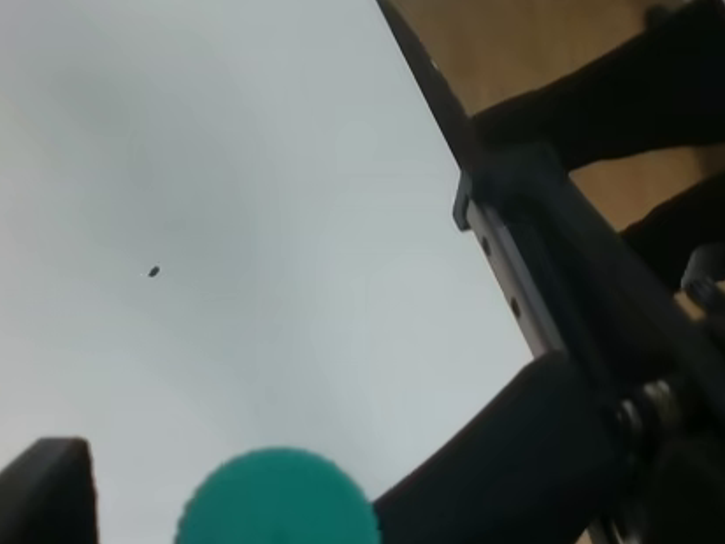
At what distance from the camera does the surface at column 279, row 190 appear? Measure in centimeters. 55.3
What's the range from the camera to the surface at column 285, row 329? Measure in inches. 20.3
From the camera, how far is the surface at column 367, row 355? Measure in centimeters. 56.0
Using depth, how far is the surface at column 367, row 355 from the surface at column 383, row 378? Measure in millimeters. 15
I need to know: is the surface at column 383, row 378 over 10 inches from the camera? Yes
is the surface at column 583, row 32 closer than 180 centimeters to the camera No
